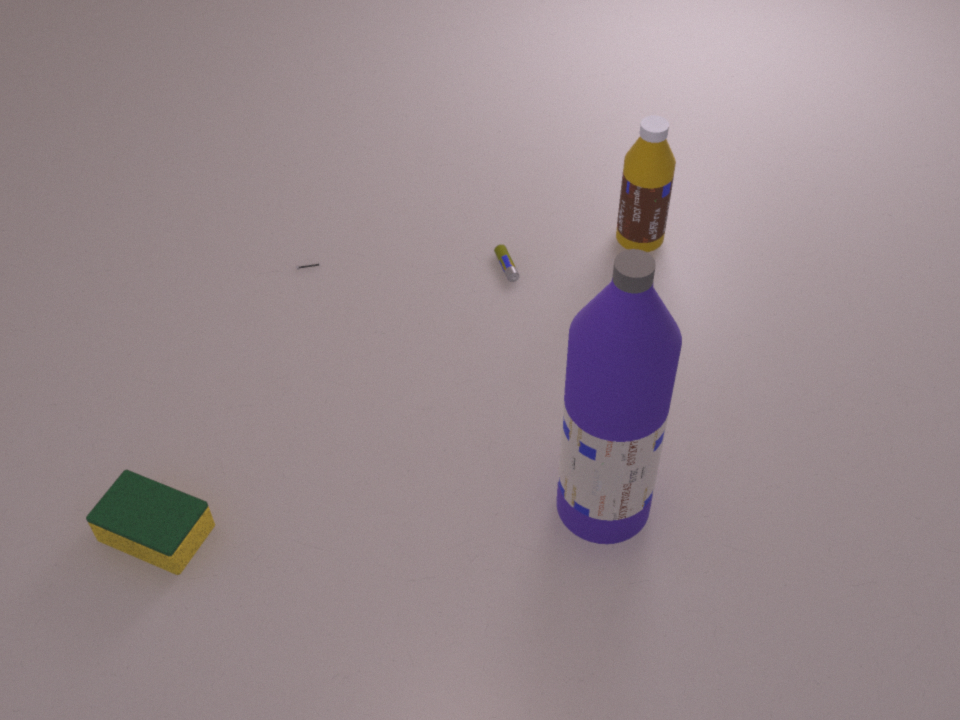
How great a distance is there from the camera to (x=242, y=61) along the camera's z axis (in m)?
1.50

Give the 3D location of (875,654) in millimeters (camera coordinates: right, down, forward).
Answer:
(334, 249, 903)

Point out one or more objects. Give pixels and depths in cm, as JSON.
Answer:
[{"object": "battery", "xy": [506, 263], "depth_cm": 120.5}, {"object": "bottle", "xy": [646, 188], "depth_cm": 116.4}]

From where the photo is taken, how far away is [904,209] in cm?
127.9

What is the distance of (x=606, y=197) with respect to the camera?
1300 millimetres

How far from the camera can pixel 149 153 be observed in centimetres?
136.8

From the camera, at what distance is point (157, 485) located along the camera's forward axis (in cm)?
97.9

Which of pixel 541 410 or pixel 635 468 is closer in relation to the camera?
pixel 635 468

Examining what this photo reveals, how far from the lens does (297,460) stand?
3.426ft

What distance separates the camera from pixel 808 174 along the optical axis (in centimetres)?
132.4

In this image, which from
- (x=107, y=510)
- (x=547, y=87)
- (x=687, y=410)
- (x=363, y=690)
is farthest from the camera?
(x=547, y=87)

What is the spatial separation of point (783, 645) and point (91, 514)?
618 millimetres

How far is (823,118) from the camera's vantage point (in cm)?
140.0

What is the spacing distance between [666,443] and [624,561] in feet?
0.47

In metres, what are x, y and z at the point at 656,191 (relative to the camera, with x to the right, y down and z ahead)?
(0.193, -0.184, 1.167)

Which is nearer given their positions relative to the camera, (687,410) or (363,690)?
(363,690)

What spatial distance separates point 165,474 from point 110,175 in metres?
0.48

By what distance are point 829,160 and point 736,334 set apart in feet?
1.11
